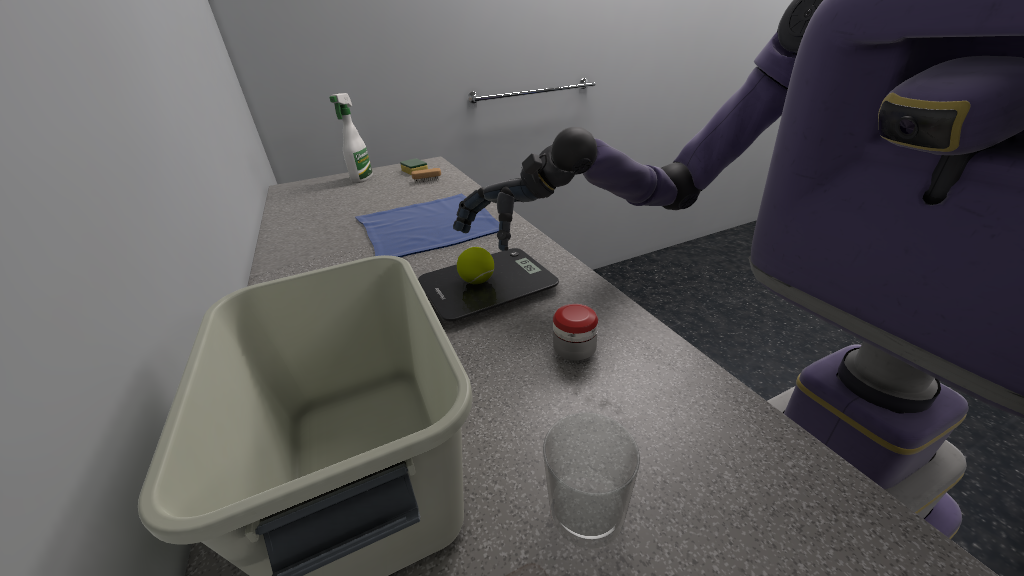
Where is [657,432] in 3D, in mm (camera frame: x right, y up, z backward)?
(165, -164, -459)

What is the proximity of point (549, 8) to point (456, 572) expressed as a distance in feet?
6.645

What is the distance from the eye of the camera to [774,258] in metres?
0.638

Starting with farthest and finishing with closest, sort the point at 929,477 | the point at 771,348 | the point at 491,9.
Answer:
the point at 771,348 > the point at 491,9 > the point at 929,477

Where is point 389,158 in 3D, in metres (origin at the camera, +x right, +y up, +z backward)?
(-0.532, 0.563, -1.761)

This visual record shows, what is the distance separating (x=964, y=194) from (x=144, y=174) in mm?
968

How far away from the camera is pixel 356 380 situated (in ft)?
1.754

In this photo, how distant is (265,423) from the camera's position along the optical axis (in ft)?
1.382

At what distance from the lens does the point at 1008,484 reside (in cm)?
127.8

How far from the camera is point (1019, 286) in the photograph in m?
0.404

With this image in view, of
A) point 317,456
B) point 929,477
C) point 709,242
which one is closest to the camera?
point 317,456

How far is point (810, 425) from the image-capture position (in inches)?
29.86

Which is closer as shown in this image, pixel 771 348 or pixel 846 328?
pixel 846 328

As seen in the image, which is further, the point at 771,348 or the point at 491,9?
the point at 771,348

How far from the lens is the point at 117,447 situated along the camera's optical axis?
33.3cm

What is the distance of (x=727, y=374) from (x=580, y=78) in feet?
5.953

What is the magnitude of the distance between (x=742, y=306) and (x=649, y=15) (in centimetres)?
153.0

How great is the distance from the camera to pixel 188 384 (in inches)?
12.46

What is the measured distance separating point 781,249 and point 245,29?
5.668ft

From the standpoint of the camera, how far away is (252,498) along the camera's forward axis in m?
0.232

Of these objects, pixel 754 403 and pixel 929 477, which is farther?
pixel 929 477

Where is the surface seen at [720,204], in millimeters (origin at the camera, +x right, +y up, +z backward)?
(1436, 575, -2790)

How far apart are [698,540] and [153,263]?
652 millimetres
